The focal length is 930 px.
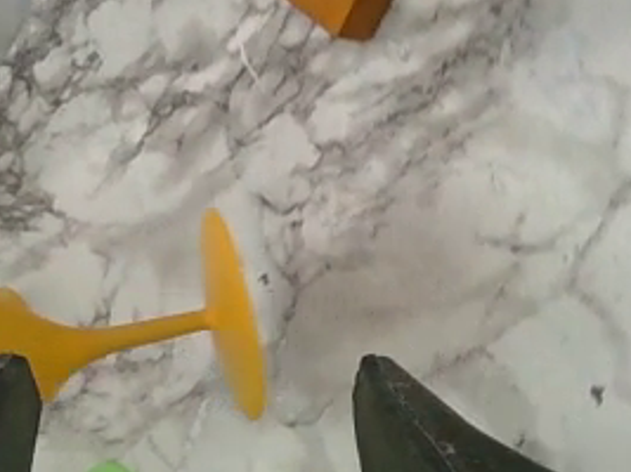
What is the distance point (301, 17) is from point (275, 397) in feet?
0.527

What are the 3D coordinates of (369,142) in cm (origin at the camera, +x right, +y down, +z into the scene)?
(2.0, -3.6, 36.1)

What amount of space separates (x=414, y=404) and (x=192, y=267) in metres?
0.323

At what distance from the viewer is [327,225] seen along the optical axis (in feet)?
1.234

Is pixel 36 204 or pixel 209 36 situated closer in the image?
pixel 209 36

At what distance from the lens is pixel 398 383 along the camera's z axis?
12.7 centimetres

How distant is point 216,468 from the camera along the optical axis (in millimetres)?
426

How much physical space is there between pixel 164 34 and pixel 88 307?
0.154 meters

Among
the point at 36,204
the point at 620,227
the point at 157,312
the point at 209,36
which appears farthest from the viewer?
the point at 36,204

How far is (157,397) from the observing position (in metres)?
0.457

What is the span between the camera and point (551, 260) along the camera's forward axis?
31.1 centimetres

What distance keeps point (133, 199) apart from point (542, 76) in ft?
0.748

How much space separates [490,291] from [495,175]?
0.130 feet

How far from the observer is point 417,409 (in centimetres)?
11.6

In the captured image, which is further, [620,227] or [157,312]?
[157,312]

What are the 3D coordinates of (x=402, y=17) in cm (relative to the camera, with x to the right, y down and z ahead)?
(3.2, -8.1, 34.9)

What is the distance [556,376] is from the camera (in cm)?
31.0

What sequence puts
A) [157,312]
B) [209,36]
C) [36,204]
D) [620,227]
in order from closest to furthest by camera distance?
[620,227], [209,36], [157,312], [36,204]

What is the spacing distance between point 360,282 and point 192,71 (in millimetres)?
137

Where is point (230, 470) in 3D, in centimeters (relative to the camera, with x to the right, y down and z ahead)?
(-3.9, 10.8, 42.0)

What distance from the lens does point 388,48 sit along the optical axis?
354 millimetres

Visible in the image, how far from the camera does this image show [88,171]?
0.493 metres
